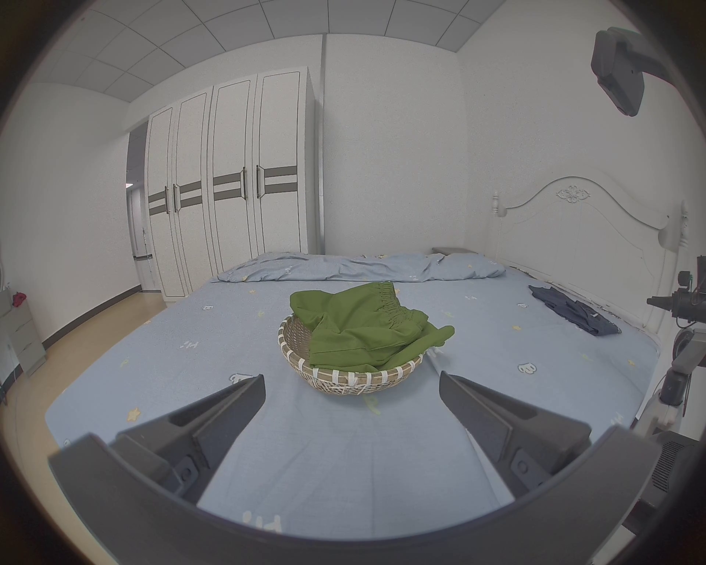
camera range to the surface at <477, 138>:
140.3 cm
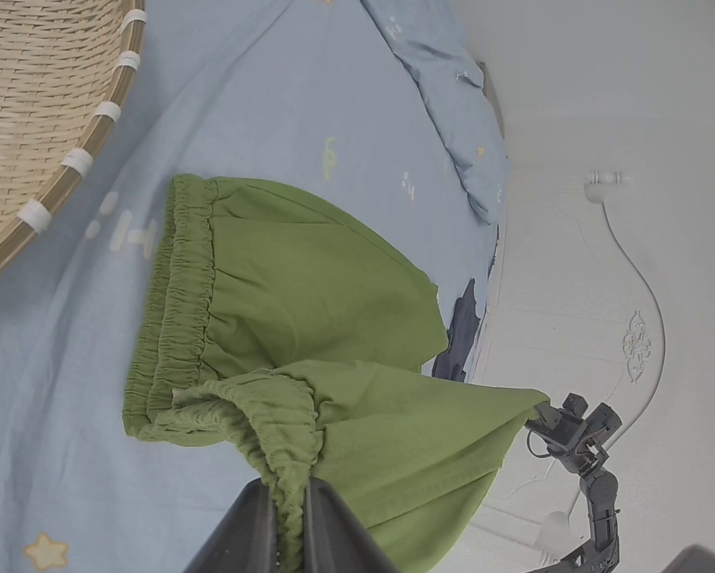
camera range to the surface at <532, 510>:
71.1 cm
